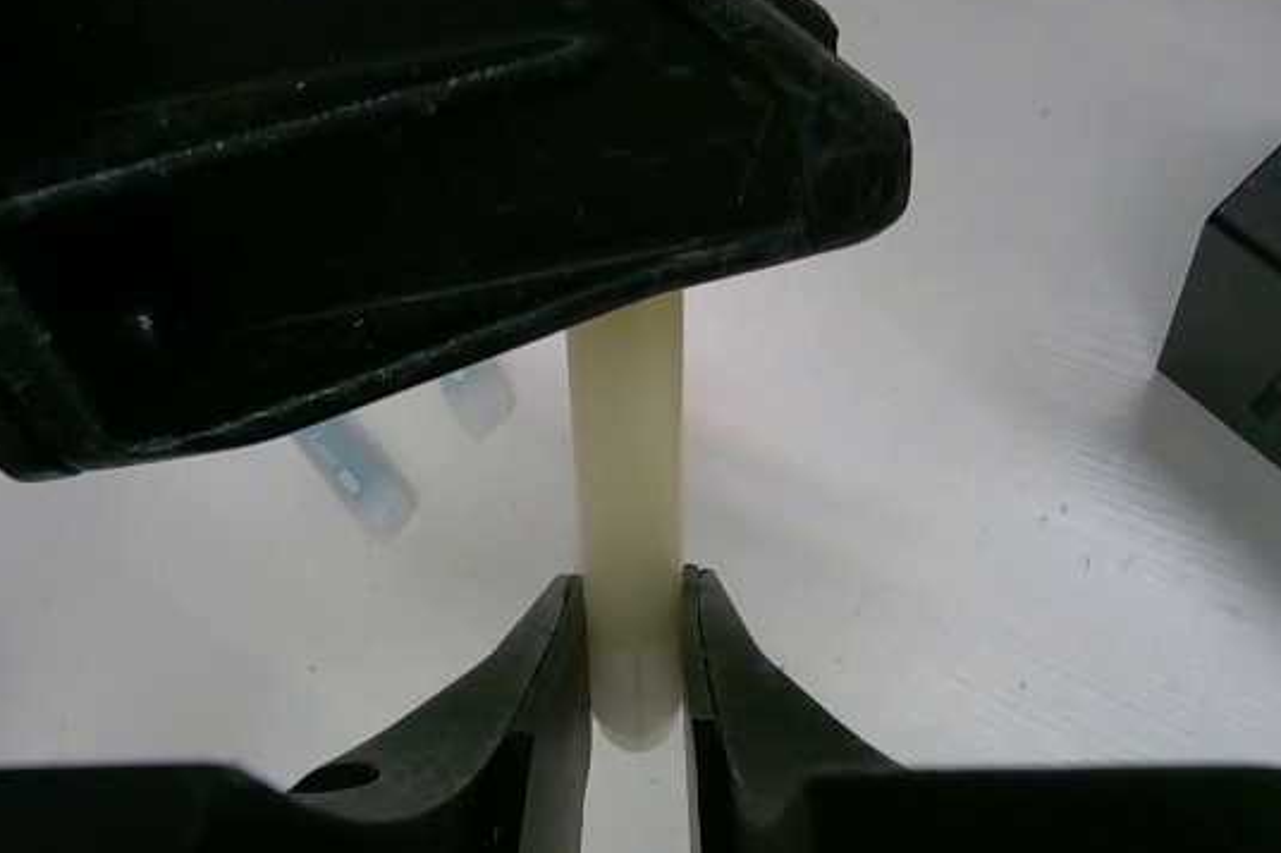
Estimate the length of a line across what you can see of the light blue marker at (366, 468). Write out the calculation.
Physical span ≈ 2.9 cm
Edges: (335, 494), (385, 454)
Span in pixels = √((385 - 335)² + (494 - 454)²) = 64 px
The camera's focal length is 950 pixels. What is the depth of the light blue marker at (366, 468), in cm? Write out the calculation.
Depth = focal length × physical span / span in pixels = 950 × 2.9 / 64 = 43.0 cm
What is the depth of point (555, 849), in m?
0.093
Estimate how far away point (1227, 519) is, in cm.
29.2
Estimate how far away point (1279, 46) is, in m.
0.304
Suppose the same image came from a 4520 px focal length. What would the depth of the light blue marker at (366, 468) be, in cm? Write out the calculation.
Depth = focal length × physical span / span in pixels = 4520 × 2.9 / 64 = 204.8 cm
